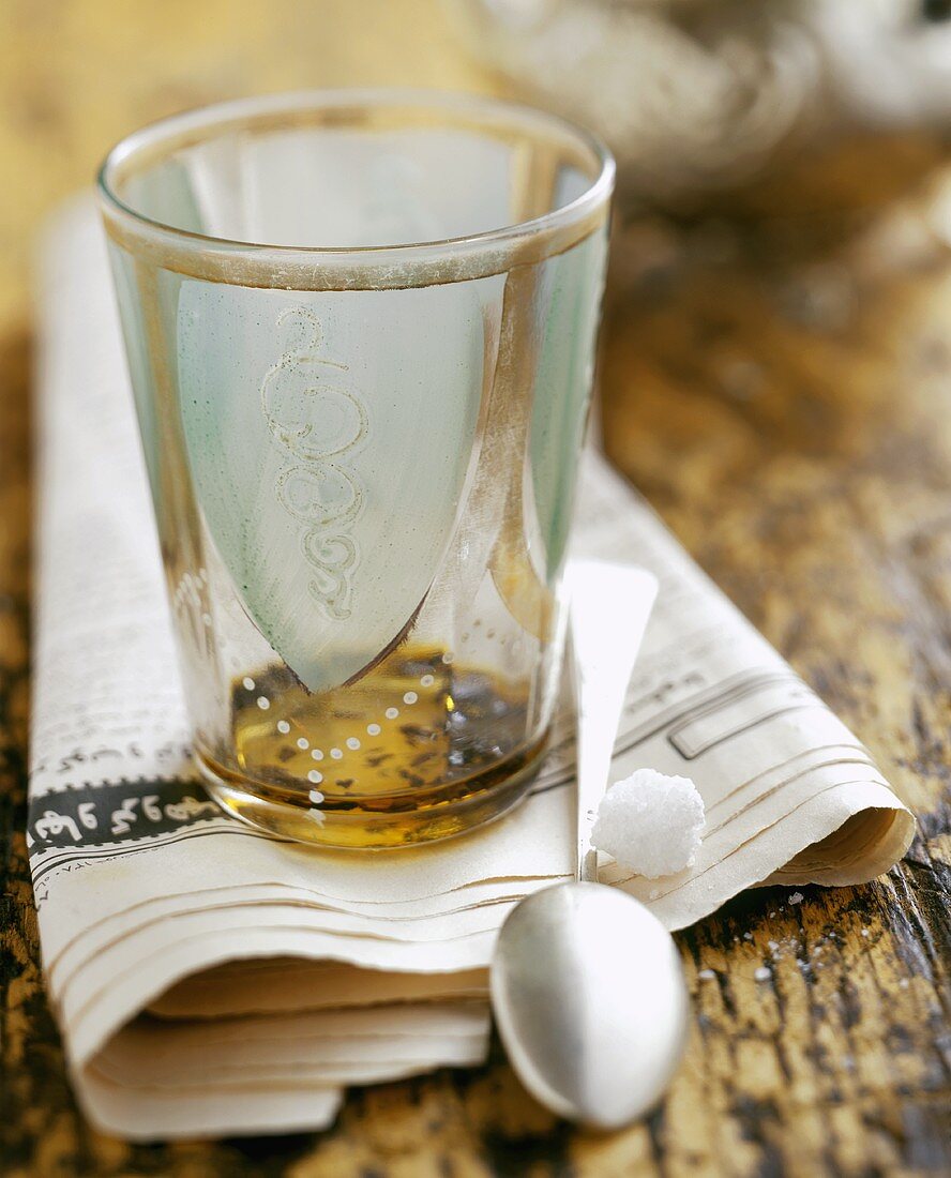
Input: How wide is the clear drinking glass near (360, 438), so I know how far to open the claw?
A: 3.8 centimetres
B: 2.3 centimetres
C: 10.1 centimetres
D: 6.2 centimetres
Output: D
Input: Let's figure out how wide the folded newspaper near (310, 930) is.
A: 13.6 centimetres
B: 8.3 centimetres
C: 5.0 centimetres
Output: A
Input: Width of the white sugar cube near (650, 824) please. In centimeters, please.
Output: 1.6 centimetres
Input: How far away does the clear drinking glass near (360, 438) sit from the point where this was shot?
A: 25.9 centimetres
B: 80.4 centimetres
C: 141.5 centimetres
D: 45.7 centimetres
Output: A
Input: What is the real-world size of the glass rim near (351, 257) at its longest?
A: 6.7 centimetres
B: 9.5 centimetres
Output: A
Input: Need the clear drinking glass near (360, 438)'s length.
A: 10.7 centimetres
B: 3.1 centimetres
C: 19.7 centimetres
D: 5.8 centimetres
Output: A
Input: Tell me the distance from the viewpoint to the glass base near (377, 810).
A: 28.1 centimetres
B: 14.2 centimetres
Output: A
